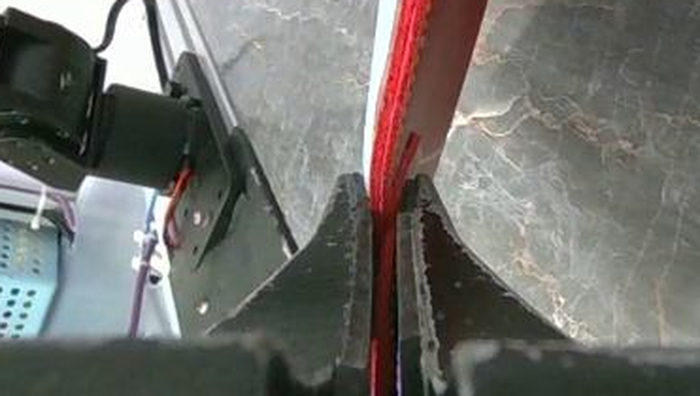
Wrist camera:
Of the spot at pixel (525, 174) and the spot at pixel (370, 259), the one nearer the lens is the spot at pixel (370, 259).
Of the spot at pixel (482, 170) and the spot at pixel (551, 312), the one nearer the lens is the spot at pixel (551, 312).
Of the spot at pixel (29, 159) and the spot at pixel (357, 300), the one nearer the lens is the spot at pixel (357, 300).
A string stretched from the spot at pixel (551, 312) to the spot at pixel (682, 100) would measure 7 cm.
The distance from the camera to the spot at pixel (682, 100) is 21 cm.
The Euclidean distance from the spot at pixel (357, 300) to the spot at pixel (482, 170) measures 20 cm.
